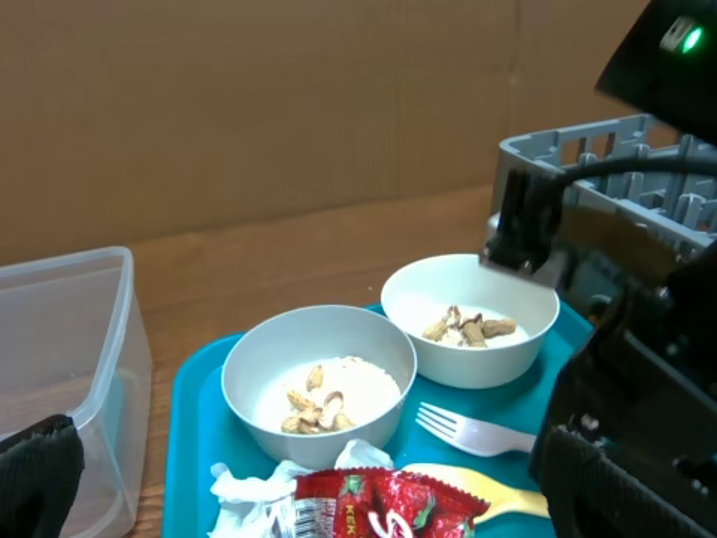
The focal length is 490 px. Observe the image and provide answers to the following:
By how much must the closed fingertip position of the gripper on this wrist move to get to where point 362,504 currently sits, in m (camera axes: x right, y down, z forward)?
(0.011, 0.060, 0.099)

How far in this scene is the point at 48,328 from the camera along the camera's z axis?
0.346m

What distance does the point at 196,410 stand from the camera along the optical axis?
0.329 metres

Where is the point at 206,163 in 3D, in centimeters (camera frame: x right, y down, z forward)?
(-18.2, -12.6, 56.8)

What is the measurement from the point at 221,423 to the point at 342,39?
1.394 feet

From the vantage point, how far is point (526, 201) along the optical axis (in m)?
0.205

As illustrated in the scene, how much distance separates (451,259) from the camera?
1.311 feet

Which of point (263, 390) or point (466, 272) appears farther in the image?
point (466, 272)

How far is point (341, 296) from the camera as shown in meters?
0.453

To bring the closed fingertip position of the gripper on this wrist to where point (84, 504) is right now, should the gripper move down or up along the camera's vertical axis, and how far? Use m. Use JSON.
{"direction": "down", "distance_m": 0.084}

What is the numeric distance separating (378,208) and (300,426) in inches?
14.63

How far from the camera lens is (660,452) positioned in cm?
17.9

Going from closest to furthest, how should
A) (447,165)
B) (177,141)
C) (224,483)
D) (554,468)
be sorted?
(554,468) → (224,483) → (177,141) → (447,165)

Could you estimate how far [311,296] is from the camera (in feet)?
1.494

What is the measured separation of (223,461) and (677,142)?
54.3 cm

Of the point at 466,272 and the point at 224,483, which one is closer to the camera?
the point at 224,483

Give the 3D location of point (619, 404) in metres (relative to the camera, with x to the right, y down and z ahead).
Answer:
(0.093, 0.049, 0.182)

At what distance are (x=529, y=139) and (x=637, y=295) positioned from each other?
32.2 cm

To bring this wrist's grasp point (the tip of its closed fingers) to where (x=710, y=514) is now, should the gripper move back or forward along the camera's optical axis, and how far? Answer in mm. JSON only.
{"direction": "back", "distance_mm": 30}

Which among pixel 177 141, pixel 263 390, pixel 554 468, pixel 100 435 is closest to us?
pixel 554 468

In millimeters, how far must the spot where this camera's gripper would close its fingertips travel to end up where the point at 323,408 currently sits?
220

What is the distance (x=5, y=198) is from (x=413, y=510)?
0.582 meters

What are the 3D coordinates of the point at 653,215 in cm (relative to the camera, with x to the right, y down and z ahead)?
(18.6, -3.4, 32.4)

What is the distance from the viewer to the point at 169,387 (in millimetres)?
357

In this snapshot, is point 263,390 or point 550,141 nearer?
point 263,390

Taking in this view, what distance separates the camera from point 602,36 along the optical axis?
604 millimetres

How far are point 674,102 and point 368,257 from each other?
1.189 feet
